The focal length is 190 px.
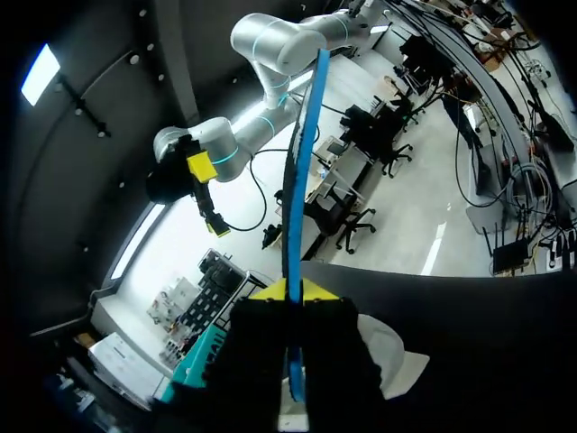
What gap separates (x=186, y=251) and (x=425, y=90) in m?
6.945

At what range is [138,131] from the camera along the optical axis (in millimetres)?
2104

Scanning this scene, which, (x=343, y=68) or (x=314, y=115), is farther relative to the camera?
(x=343, y=68)

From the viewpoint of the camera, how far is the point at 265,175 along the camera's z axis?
11.011ft

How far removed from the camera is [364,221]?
2.350 m

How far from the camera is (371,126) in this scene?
7.015ft

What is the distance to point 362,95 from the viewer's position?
3904mm

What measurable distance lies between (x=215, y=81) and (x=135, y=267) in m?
3.989

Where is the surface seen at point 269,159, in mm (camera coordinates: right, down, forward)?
(-412, -990, 3419)

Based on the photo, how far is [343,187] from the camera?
303.1cm

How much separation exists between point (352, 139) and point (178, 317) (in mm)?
4226

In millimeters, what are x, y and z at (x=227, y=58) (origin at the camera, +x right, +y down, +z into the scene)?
(-1202, -2912, 2550)

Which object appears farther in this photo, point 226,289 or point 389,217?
point 226,289

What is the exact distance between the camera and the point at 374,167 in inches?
141.83

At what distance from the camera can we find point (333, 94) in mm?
3970

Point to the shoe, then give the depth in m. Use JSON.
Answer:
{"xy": [397, 346], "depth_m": 0.121}

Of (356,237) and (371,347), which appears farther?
(356,237)

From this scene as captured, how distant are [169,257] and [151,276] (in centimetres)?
60.7
